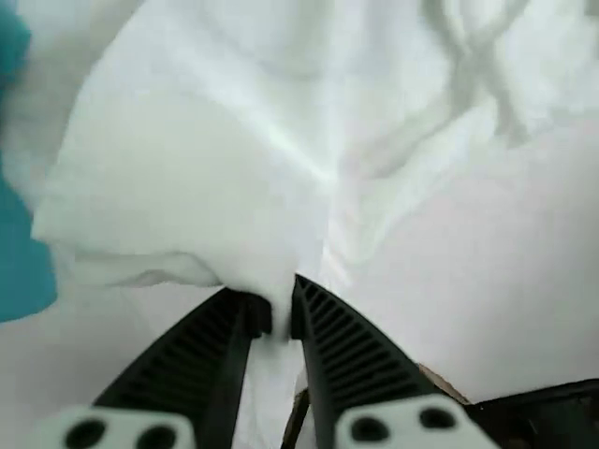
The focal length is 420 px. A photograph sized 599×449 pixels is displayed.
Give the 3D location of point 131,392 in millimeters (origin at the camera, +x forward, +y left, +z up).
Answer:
(89, 35, -36)

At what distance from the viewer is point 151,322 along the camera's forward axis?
9.33 inches

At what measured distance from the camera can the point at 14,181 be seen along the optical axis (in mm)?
194

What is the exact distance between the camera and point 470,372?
26.6cm

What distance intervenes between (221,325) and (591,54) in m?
0.183

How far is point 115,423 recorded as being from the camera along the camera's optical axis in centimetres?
7.8

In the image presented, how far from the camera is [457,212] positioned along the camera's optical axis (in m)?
0.210

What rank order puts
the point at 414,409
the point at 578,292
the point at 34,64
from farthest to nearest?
the point at 578,292
the point at 34,64
the point at 414,409

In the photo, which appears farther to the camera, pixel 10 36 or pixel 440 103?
pixel 440 103

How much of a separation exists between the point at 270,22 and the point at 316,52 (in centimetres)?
2.2

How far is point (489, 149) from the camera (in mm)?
194

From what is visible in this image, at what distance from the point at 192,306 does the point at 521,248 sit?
0.179 meters

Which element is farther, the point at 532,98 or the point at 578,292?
the point at 578,292

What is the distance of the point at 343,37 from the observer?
17.1cm

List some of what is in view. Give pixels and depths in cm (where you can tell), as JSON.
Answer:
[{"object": "teal shirt", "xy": [19, 263], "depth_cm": 18.8}, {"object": "white shirt", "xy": [206, 178]}]

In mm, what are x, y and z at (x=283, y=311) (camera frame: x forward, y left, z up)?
(141, 5, -29)

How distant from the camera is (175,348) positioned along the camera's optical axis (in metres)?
0.103
